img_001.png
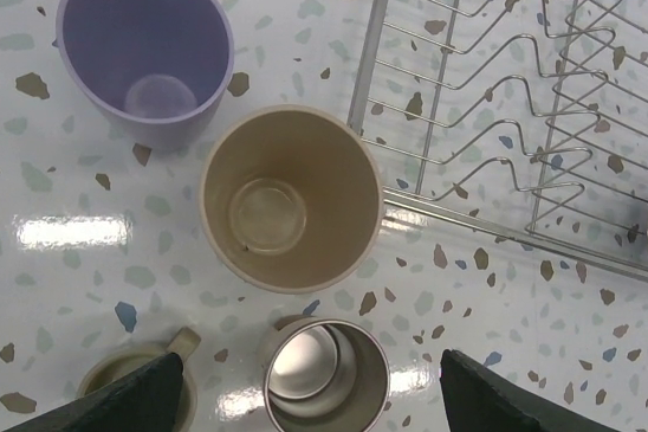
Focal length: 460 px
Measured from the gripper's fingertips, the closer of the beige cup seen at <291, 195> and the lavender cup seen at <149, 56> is the beige cup.
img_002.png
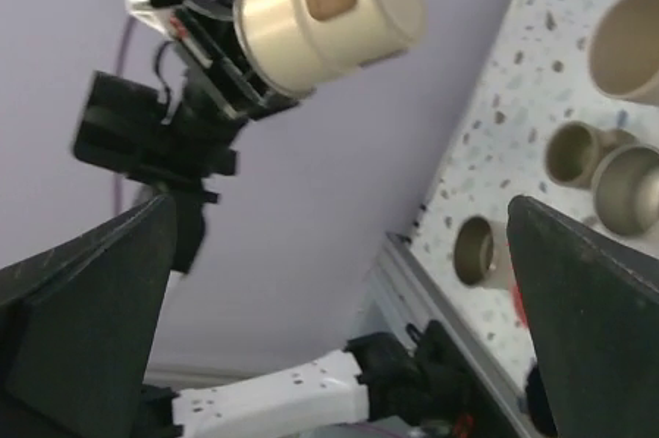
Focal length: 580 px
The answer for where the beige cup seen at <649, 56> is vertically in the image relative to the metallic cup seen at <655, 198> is up.
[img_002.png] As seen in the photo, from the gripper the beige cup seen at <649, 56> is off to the right.
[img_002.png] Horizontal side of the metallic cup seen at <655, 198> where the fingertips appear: left
